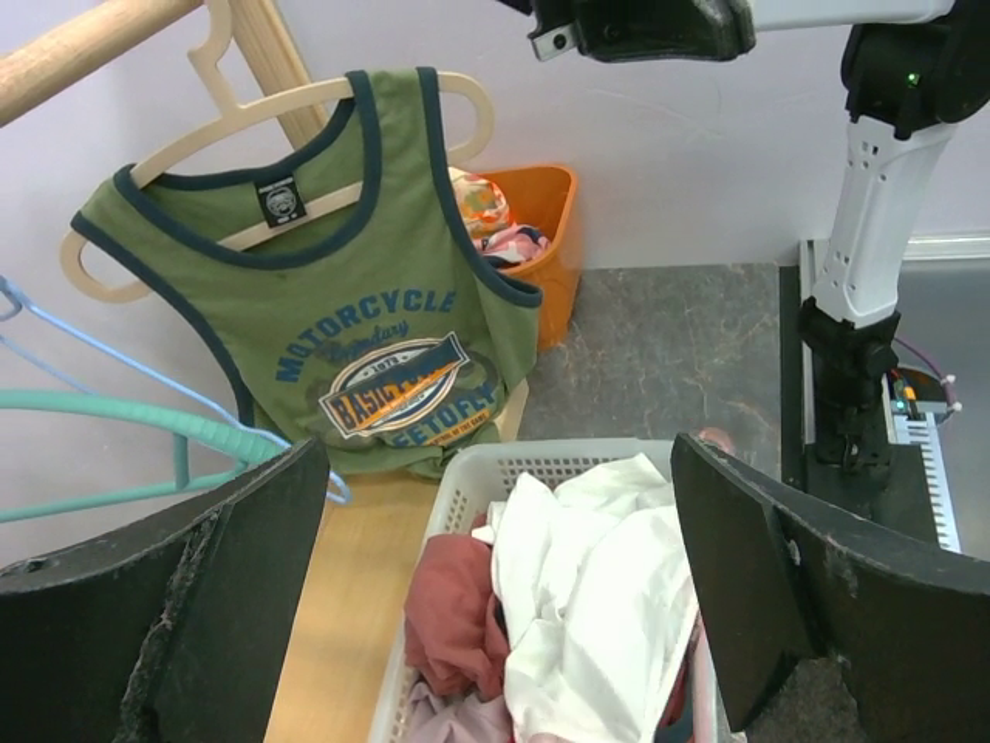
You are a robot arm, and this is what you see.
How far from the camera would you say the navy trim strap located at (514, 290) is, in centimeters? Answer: 66.4 centimeters.
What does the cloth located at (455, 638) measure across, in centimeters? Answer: 7.6 centimeters.
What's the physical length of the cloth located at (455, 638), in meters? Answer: 0.132 meters.
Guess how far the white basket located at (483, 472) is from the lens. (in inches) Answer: 26.3 inches.
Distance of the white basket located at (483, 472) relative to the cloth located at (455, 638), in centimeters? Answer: 19.9 centimeters.
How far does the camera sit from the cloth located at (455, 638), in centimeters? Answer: 50.3 centimeters.
